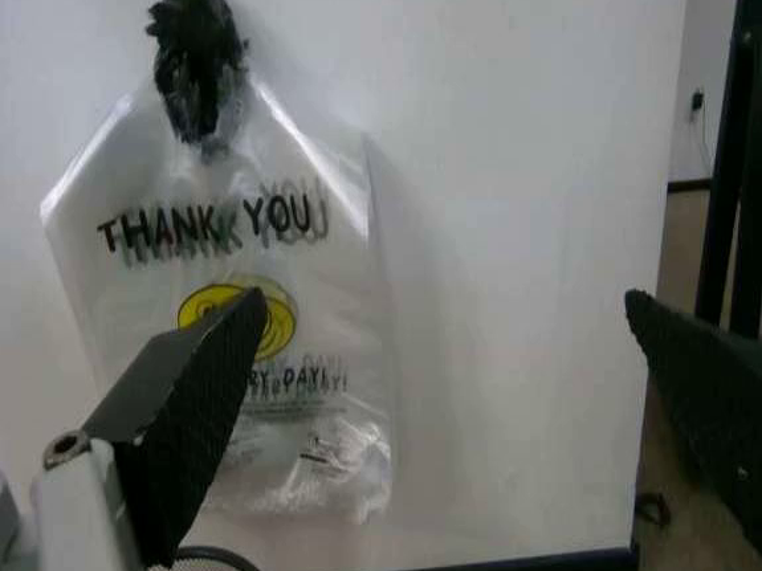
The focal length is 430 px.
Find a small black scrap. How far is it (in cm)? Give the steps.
Position in the image: (198, 69)
Edge pixels: (154, 71), (239, 38)
Apparent span = sqrt((239 - 154)**2 + (71 - 38)**2) = 91 px
Real span ~ 8.5 cm
Distance = focal length * real span / apparent span = 430 * 8.5 / 91 = 40.2 cm
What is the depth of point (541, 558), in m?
0.620
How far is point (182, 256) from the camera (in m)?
0.464
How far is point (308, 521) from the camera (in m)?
0.590
